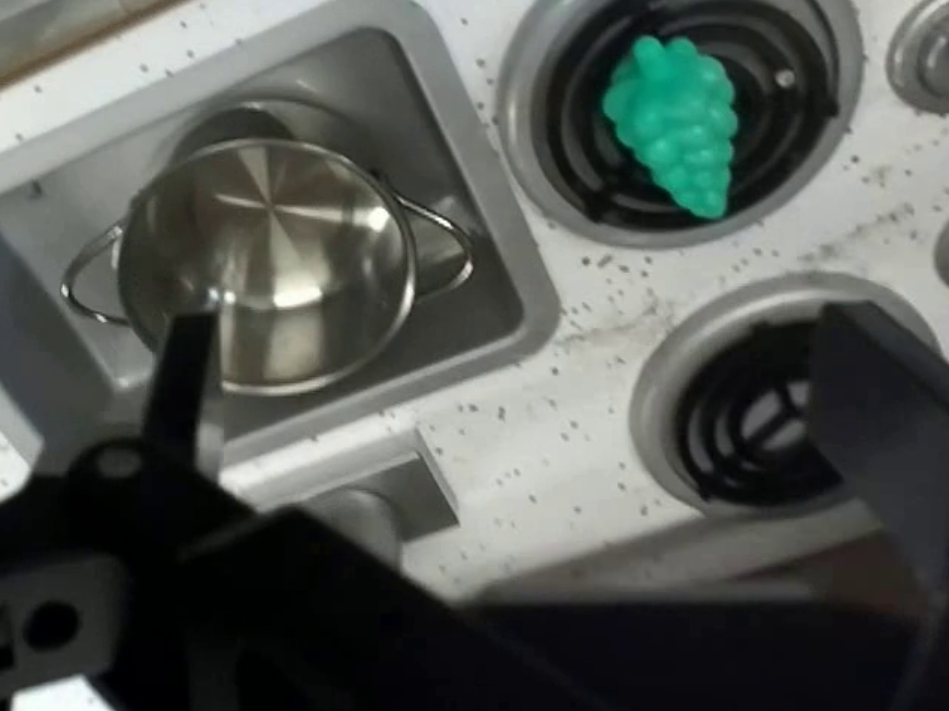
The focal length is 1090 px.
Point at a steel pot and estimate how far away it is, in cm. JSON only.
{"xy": [272, 257], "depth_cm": 50.9}
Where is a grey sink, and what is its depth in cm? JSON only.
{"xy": [531, 310], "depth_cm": 47.2}
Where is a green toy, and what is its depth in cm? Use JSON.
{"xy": [679, 124], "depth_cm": 37.2}
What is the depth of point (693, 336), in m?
0.471
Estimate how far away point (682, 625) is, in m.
0.092
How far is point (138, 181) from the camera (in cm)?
51.2
